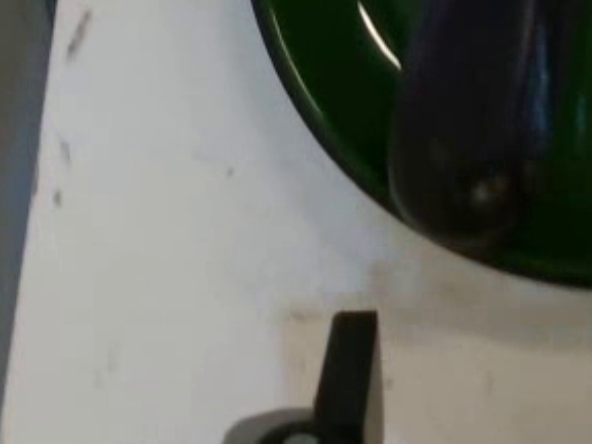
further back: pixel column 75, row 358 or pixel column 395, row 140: Pixel column 75, row 358.
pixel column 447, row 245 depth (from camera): 14 inches.
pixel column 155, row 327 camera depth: 17 inches.
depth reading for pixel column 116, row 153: 17 inches.
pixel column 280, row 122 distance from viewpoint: 16 inches.
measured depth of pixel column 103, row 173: 17 inches.
